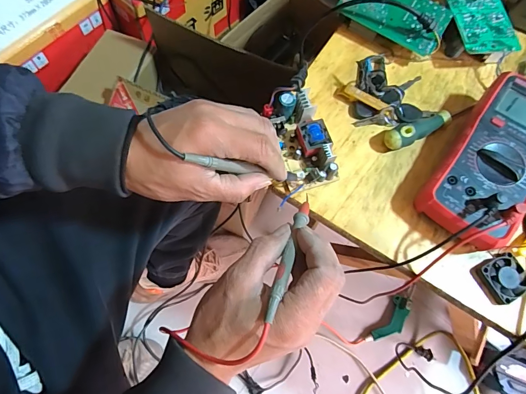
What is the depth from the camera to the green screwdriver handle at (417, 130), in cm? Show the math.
Edge pixels: (384, 145), (449, 112)
Real size parallel to the image plane ~ 7.9 cm
Apparent size = sqrt((449 - 384)**2 + (145 - 112)**2) = 73 px
Focal length ~ 360 px
Distance from the camera = focal length * real size / apparent size = 360 * 7.9 / 73 = 39.0 cm
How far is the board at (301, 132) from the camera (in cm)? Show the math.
Edge pixels: (285, 86), (313, 187)
Real size parallel to the image plane ~ 10.9 cm
Apparent size = sqrt((313 - 285)**2 + (187 - 86)**2) = 105 px
Distance from the camera = focal length * real size / apparent size = 360 * 10.9 / 105 = 37.4 cm
